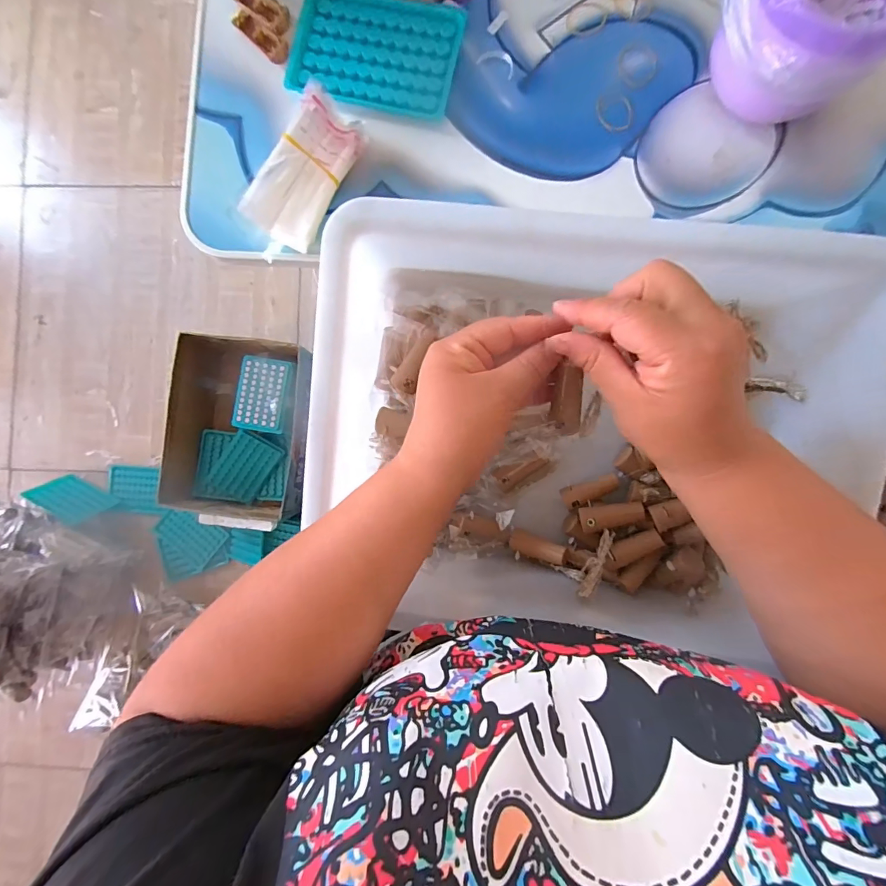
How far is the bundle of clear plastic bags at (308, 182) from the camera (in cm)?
33.1
